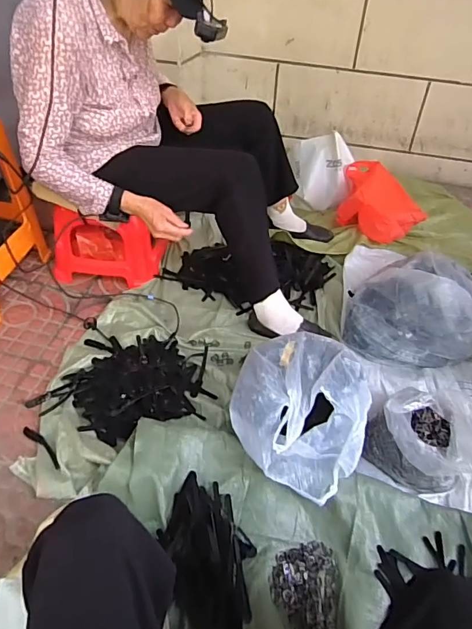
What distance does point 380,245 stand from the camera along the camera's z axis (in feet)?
4.73

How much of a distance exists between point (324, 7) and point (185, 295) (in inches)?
43.41

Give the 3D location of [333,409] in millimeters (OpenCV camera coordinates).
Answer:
(193, 182, 883)

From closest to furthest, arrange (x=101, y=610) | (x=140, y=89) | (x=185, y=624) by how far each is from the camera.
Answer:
(x=101, y=610) → (x=185, y=624) → (x=140, y=89)

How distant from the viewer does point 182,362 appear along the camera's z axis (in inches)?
43.63

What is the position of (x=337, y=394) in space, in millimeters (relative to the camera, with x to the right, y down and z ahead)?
(200, 153, 875)

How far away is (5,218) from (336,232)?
98.9 cm

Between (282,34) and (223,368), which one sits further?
(282,34)

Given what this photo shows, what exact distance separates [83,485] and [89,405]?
0.16 metres

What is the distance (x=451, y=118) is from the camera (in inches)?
60.67

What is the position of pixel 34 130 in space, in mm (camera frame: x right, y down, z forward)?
(-409, -379, 893)

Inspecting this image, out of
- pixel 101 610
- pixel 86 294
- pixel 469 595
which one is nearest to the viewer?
pixel 101 610

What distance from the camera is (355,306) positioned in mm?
1157

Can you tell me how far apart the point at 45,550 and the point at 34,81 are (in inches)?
31.88

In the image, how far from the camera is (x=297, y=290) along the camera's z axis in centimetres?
130.6

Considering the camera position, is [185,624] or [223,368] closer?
[185,624]

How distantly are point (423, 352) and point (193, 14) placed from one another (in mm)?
925

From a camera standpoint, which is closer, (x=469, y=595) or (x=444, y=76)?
(x=469, y=595)

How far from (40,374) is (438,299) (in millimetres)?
967

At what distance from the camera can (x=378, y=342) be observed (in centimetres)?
111.6

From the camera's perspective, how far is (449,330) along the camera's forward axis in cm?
105.4

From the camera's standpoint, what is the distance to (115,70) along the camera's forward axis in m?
0.92

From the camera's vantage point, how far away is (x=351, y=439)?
0.85 meters
